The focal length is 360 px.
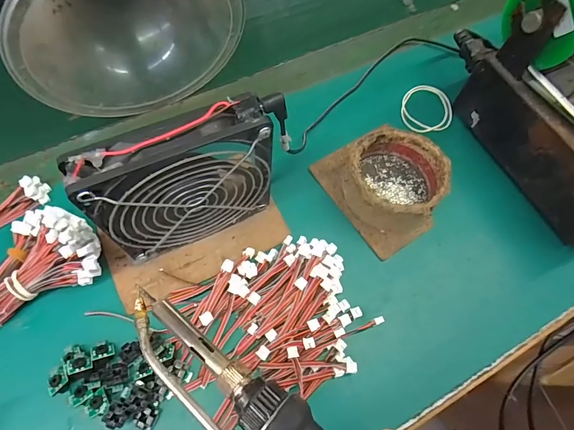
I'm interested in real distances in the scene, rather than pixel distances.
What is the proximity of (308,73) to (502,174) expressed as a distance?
0.729 feet

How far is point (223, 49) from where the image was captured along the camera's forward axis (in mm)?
331

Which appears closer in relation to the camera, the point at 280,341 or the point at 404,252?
the point at 280,341

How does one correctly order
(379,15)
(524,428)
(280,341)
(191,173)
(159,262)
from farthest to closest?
(524,428) → (379,15) → (159,262) → (280,341) → (191,173)

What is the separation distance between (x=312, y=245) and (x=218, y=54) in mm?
197

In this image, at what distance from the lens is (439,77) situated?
1.325 feet

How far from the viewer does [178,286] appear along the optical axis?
0.952 feet

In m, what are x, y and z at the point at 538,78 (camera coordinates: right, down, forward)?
(0.210, -0.114, 0.303)

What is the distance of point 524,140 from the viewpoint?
1.059ft

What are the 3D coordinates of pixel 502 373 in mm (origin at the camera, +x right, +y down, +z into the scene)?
(380, 279, 639)

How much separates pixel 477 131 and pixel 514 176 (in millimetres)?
57

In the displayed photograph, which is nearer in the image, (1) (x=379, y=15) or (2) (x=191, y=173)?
(2) (x=191, y=173)

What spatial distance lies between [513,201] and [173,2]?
0.358 meters

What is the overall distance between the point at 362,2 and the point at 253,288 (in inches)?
14.93

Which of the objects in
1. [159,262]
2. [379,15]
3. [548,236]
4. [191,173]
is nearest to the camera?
[191,173]

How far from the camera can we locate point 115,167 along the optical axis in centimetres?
19.7

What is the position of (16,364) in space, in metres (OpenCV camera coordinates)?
(-0.195, 0.108, 0.263)

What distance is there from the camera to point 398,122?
37.7cm

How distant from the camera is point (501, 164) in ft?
1.159

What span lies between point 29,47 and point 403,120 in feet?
1.070

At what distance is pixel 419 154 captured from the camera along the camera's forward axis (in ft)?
1.103

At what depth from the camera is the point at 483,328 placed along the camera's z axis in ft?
0.966

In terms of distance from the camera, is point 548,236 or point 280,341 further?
point 548,236
